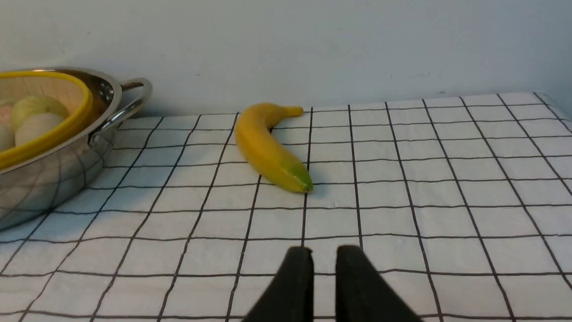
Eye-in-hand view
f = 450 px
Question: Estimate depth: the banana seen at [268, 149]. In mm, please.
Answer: 459 millimetres

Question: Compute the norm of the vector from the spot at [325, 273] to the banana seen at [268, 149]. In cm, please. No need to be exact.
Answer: 16 centimetres

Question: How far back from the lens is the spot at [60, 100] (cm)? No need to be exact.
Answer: 53 centimetres

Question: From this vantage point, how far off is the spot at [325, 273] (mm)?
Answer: 349 millimetres

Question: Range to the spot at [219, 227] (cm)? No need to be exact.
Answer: 41 centimetres

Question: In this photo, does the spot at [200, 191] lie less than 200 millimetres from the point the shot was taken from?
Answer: no

